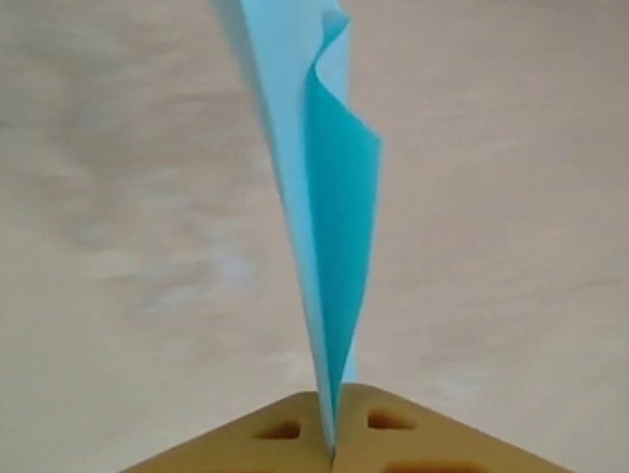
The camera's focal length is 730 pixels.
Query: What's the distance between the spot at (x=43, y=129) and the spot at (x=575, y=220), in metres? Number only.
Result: 0.238
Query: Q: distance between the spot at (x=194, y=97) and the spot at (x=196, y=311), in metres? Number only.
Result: 0.078
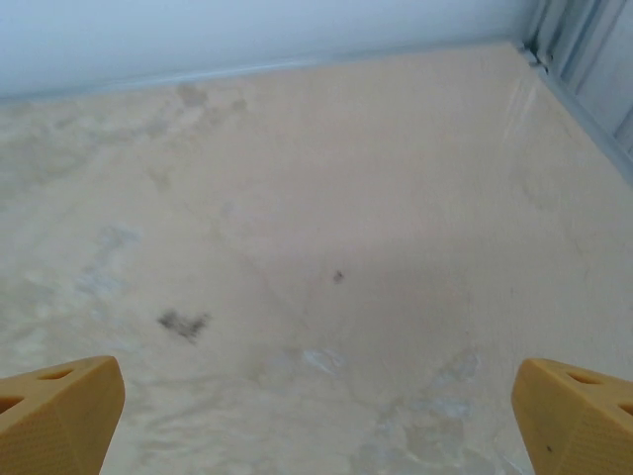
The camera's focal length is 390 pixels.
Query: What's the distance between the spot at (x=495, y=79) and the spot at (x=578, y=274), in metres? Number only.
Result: 0.213
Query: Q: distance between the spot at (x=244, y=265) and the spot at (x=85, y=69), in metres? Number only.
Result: 0.374
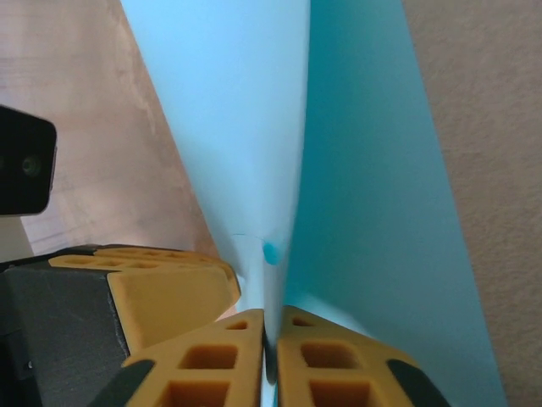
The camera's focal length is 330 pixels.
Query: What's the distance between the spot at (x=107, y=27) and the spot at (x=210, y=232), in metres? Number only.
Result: 0.110
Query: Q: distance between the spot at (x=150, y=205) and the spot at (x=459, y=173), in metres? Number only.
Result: 0.165
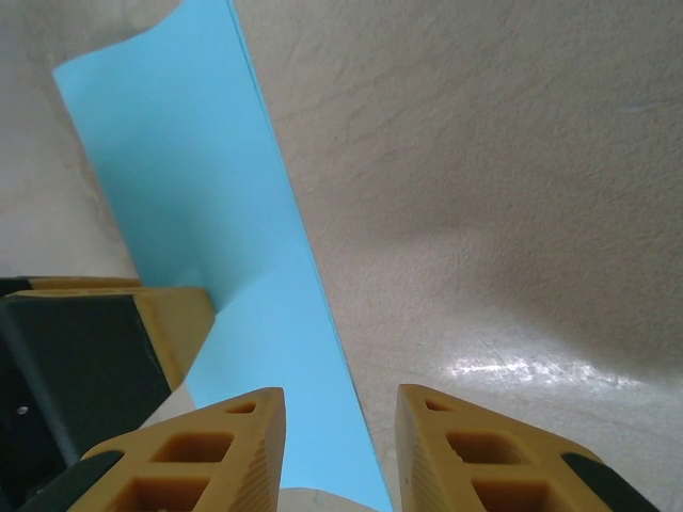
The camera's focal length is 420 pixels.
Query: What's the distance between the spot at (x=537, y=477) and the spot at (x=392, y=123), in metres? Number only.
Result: 0.080
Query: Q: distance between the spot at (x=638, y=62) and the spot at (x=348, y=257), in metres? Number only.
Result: 0.083
